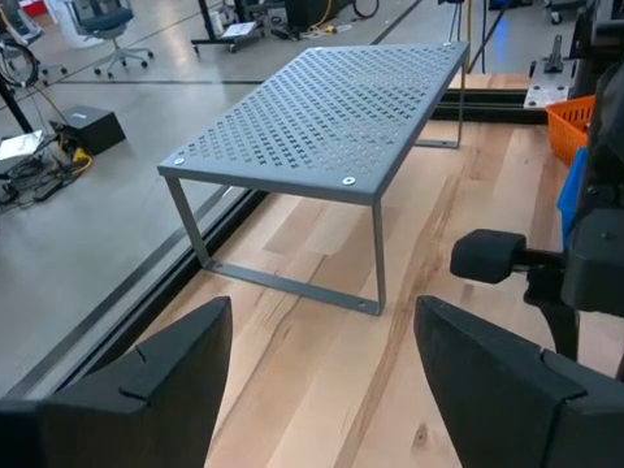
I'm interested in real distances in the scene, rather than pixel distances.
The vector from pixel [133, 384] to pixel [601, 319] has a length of 0.39 m.
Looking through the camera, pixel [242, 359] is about 0.37 m away.
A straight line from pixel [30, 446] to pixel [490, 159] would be 0.58 m long.
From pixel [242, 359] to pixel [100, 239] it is 2.01 m.
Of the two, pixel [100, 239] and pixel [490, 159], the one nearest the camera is pixel [490, 159].
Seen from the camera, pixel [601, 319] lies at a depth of 0.35 m.
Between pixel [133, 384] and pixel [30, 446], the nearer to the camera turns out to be pixel [30, 446].
